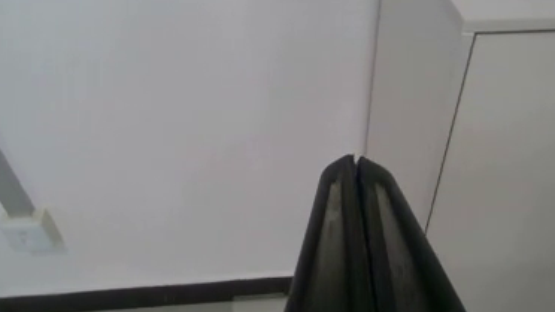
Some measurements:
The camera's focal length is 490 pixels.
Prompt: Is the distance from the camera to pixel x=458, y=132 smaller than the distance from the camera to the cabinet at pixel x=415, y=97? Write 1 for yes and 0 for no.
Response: 1

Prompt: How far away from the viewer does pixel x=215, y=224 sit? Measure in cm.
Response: 87.7 centimetres.

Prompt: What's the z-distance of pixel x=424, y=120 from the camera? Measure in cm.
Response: 43.9 centimetres or so.

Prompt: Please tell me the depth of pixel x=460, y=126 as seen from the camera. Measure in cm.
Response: Maybe 38.5 centimetres.

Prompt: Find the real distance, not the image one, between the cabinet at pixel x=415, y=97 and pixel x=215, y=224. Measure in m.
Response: About 0.509 metres.

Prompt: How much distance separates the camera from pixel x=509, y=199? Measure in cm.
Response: 44.4 centimetres or so.

